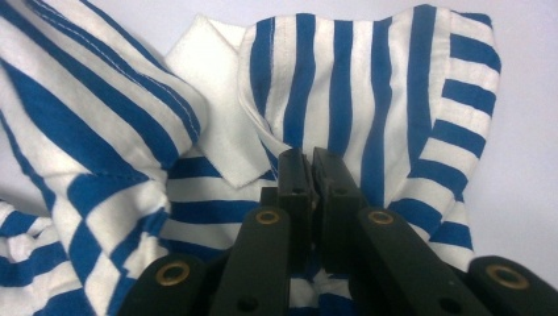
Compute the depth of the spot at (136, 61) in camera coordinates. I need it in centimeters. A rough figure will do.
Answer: I'd say 11 cm.
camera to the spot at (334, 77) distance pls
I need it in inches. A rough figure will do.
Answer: Depth: 4 in.
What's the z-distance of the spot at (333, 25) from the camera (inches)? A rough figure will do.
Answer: Its depth is about 5 in.
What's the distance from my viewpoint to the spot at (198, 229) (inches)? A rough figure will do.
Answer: Maybe 4 in.
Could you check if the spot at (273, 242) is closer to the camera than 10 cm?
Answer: Yes
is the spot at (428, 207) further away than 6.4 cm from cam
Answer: Yes
